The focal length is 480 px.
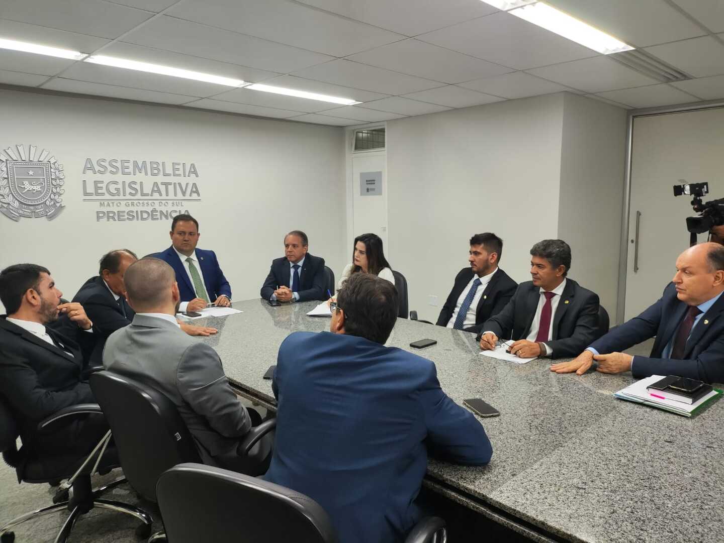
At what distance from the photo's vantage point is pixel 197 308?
11.5ft

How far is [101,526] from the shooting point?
7.71ft

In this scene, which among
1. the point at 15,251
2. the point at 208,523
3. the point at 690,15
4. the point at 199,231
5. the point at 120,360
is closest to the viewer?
the point at 208,523

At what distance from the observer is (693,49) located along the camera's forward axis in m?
3.30

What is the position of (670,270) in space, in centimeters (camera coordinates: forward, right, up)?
(542, 352, 1)

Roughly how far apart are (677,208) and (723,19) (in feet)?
9.95

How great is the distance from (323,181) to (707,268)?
17.3 ft

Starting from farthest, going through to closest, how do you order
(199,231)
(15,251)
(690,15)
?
(199,231)
(15,251)
(690,15)

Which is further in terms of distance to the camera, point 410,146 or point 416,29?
point 410,146

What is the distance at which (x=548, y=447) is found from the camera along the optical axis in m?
1.46

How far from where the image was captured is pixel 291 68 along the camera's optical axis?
12.1ft

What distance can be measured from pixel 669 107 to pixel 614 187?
3.19 ft

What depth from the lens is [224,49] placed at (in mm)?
3217

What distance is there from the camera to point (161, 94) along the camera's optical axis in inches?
179

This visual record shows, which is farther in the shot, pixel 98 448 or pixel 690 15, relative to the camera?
pixel 690 15

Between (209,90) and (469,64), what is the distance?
2.37 m

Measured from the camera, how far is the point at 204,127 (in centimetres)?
544

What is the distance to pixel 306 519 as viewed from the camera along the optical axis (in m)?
0.90

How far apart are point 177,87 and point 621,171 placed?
4957 millimetres

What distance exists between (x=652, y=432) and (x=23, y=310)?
2.55 m

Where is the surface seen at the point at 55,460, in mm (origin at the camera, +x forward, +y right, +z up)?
(2045, -1317, -815)

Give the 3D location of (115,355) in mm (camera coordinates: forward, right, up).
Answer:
(1795, -930, -319)
